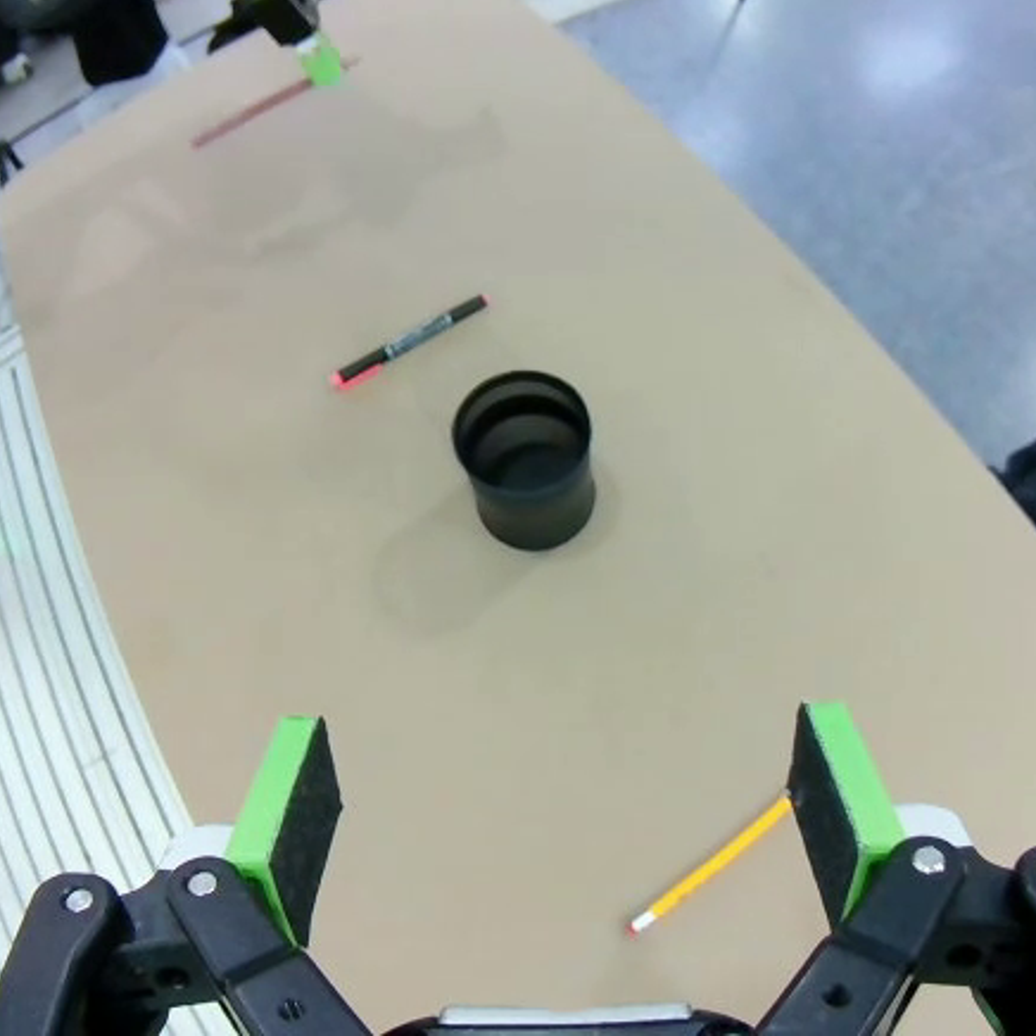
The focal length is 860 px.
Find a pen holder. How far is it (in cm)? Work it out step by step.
Pixel: (526, 424)
Endpoints: (500, 377), (564, 543)
Size in the image = sqrt((564 - 500)^2 + (543 - 377)^2) = 178 px
Real size ≈ 11.8 cm
Depth = focal length * real size / size in the image = 860 * 11.8 / 178 = 57.0 cm
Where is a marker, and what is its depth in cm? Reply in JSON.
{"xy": [362, 369], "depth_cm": 64.0}
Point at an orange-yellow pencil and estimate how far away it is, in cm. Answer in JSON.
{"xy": [721, 858], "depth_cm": 48.4}
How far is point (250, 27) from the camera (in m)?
1.883
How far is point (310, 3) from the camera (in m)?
0.514
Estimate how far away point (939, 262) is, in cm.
179.9
